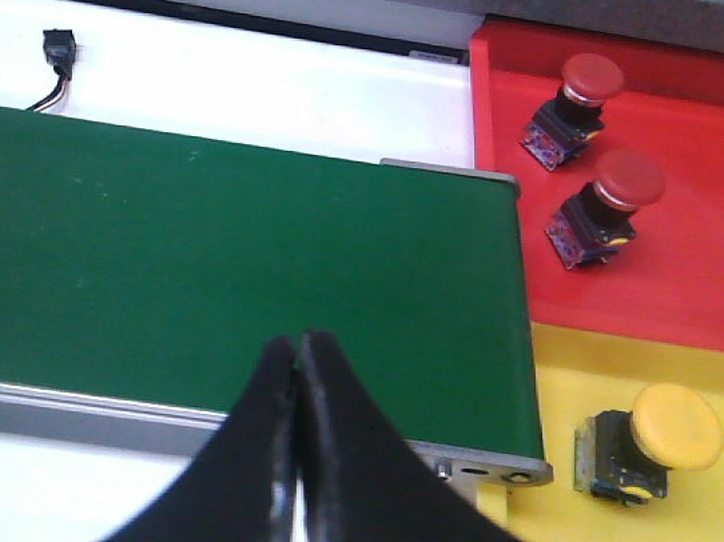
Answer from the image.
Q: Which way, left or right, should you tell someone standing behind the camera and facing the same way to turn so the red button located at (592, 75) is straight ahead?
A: right
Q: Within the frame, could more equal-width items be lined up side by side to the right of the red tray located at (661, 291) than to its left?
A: no
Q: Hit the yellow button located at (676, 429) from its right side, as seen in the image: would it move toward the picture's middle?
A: yes
